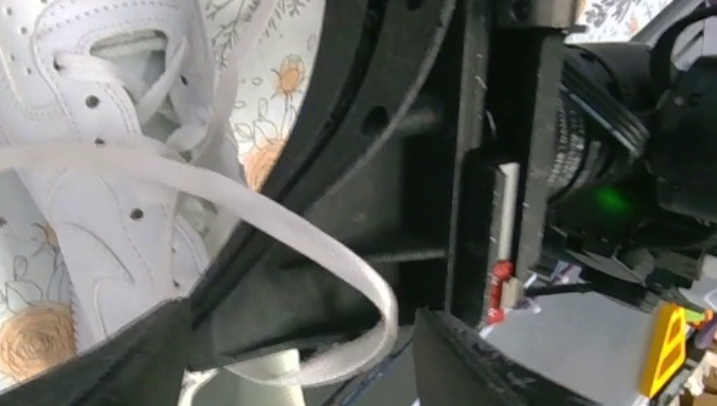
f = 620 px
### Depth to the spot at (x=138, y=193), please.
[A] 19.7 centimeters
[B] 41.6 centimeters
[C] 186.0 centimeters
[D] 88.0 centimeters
A

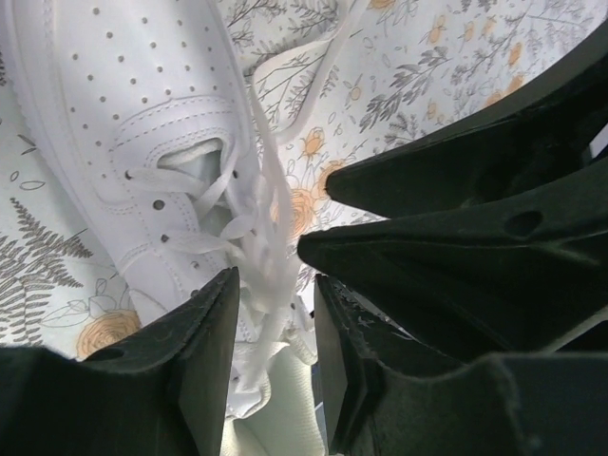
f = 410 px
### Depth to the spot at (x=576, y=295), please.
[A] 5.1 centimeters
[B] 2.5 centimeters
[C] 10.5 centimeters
C

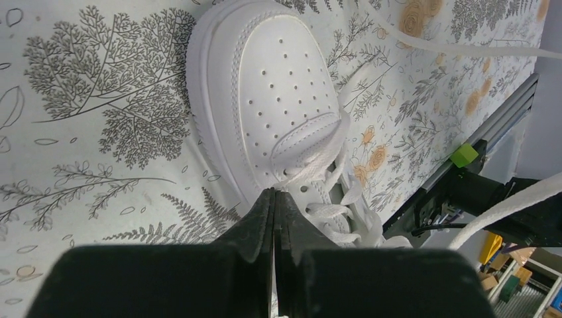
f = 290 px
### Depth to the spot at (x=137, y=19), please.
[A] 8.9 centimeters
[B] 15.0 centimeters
B

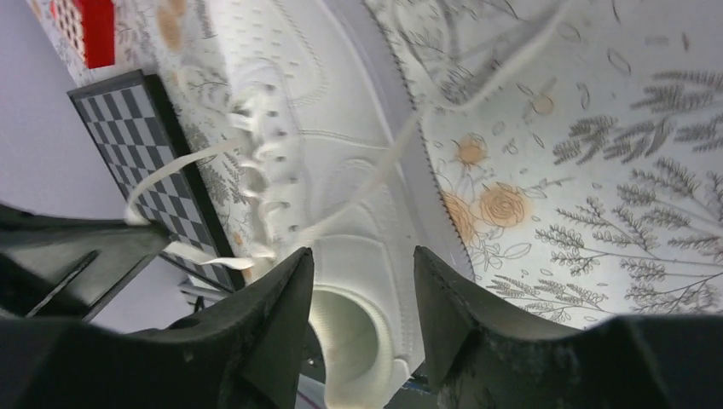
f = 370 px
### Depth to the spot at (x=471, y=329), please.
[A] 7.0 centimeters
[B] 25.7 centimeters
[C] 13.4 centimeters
A

